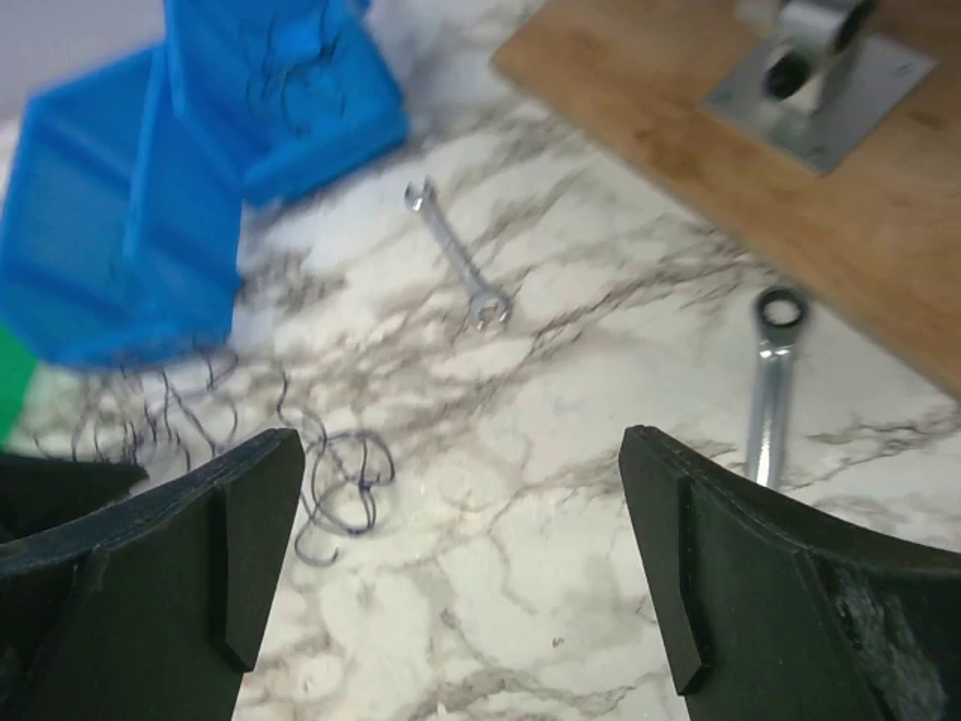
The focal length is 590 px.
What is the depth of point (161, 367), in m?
0.511
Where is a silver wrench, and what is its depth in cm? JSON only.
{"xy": [488, 307], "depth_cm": 42.4}
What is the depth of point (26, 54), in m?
0.650
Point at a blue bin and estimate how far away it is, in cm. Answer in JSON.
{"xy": [286, 89], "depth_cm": 56.6}
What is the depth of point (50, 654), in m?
0.064
